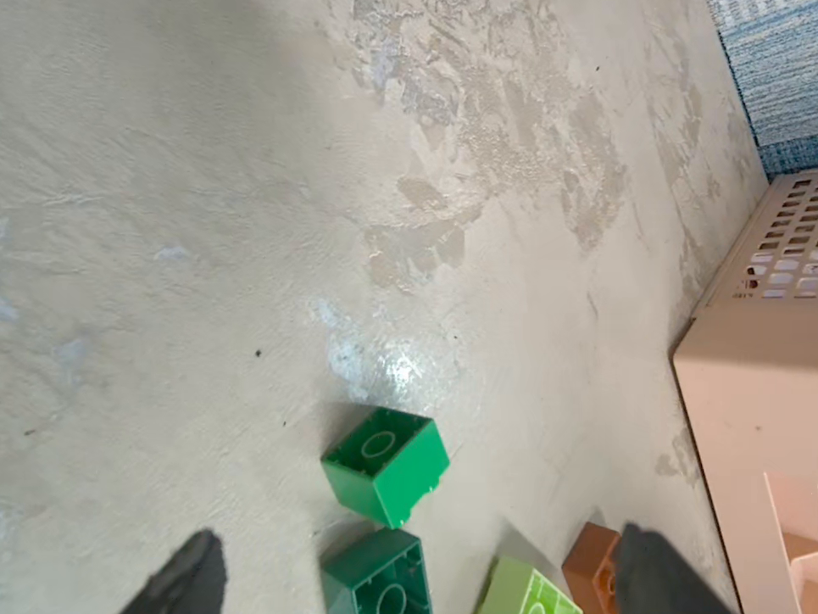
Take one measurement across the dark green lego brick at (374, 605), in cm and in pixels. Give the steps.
True size ≈ 3.7 cm
Edges: (326, 613), (430, 596)
Apparent size = √((430 − 326)² + (613 − 596)²) = 105 px
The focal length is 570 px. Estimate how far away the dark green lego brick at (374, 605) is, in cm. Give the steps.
Depth = focal length × true size / apparent size = 570 × 3.7 / 105 = 20.1 cm
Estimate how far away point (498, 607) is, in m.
0.243
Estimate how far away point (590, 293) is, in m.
0.328
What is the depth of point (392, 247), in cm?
23.2
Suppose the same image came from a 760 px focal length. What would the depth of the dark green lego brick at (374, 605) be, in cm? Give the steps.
Depth = focal length × true size / apparent size = 760 × 3.7 / 105 = 26.8 cm
